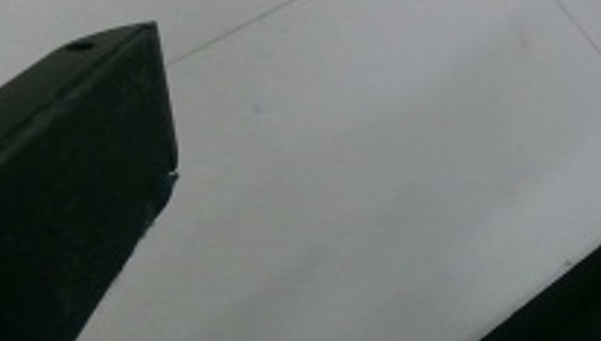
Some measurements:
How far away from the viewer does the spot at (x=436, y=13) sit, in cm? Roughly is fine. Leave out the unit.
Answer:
18
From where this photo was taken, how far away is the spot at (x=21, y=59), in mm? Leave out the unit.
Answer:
184
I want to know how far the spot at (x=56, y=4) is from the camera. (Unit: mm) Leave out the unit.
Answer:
189
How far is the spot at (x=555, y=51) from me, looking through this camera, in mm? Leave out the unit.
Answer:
180
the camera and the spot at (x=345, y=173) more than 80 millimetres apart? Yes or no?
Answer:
yes
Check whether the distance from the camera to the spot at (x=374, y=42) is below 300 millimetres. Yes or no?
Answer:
yes
